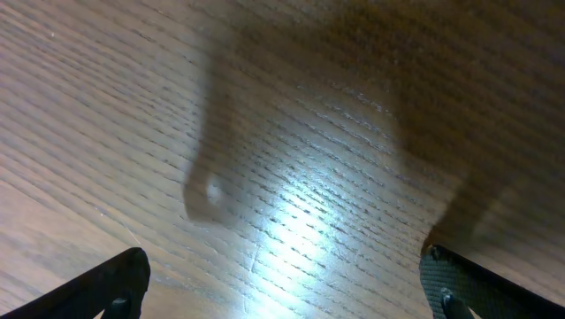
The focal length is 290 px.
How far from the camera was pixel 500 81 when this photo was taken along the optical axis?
0.234 ft

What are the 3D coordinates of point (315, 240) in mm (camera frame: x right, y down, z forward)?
(12, 29, 104)

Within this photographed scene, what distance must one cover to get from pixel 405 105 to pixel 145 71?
0.079 m

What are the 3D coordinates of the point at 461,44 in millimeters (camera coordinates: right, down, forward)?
(44, -28, 70)

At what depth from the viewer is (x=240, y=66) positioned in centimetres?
8.4

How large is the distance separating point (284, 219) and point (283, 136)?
31 millimetres

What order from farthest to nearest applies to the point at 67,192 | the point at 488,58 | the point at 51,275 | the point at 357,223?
the point at 51,275
the point at 67,192
the point at 357,223
the point at 488,58

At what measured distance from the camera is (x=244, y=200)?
10.4 cm

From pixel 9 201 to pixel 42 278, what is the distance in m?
0.050

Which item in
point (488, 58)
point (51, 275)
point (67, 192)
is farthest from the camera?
point (51, 275)

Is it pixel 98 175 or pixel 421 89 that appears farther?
pixel 98 175

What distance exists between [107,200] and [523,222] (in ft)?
0.489

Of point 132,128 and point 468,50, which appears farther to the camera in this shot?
point 132,128

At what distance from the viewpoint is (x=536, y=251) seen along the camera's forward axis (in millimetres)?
88

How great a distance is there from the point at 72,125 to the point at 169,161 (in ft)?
0.131

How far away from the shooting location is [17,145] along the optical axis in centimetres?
11.7

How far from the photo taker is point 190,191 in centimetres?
10.7

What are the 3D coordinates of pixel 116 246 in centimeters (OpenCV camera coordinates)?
(-7.6, 4.0, 13.0)

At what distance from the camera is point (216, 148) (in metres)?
0.097

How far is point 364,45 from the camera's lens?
0.245ft

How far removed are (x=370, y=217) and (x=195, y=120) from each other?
66 millimetres

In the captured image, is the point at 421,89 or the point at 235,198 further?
the point at 235,198

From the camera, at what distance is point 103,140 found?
0.106 m
